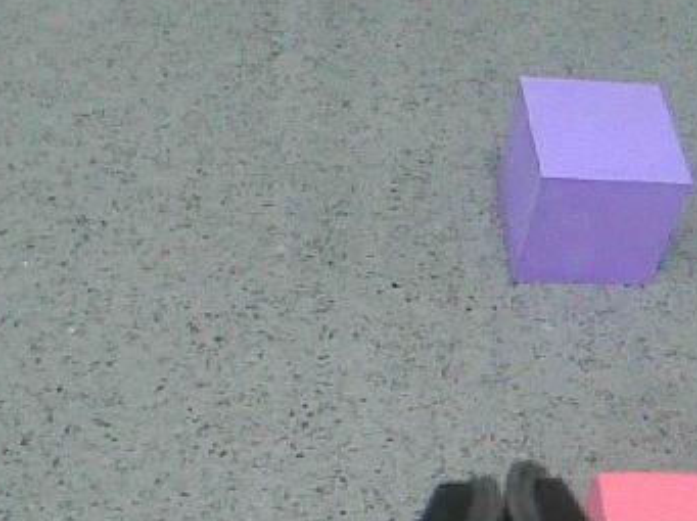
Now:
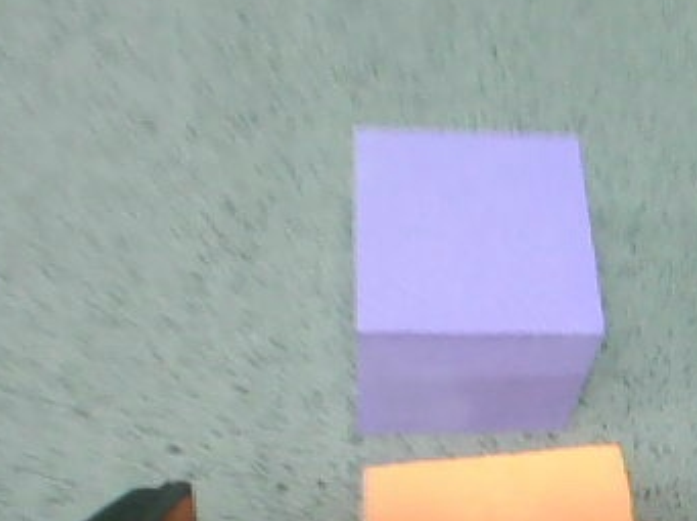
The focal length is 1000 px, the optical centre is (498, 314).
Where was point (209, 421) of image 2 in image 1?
[415, 271]
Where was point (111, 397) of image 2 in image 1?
[349, 255]
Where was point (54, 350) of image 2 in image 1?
[306, 228]
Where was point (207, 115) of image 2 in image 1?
[381, 100]
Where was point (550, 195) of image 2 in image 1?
[645, 110]
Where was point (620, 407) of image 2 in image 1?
[685, 272]
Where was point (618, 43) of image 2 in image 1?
[651, 67]
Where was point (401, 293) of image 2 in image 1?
[564, 155]
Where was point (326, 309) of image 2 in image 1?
[480, 211]
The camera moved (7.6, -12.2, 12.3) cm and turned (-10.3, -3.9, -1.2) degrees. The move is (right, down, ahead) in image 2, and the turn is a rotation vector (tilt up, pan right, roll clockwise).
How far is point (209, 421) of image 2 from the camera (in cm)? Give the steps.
Match in image 1: (415, 271)
Lens distortion: small
Without the rotation = (415, 271) rotated by (10.3, 3.9, 1.2) degrees = (485, 87)
Disparity in y = 87 - 421 = -334 px
Pixels from centre = 87 - 314 = -227 px
Depth = (focal length × move down - pixels from centre × move ahead) / disparity = (1000 × (-12.2) - (-227) × 12.3) / (-334) = (-12200 - (-2792.1)) / (-334) = -9407.9 / (-334) = 28.2 cm
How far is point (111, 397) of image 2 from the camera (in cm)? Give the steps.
Match in image 1: (349, 255)
Lens distortion: small
Without the rotation = (349, 255) rotated by (10.3, 3.9, 1.2) degrees = (418, 69)
Disparity in y = 69 - 397 = -328 px
Pixels from centre = 69 - 314 = -245 px
Depth = (focal length × move down - pixels from centre × move ahead) / disparity = (1000 × (-12.2) - (-245) × 12.3) / (-328) = (-12200 - (-3013.5)) / (-328) = -9186.5 / (-328) = 28.0 cm
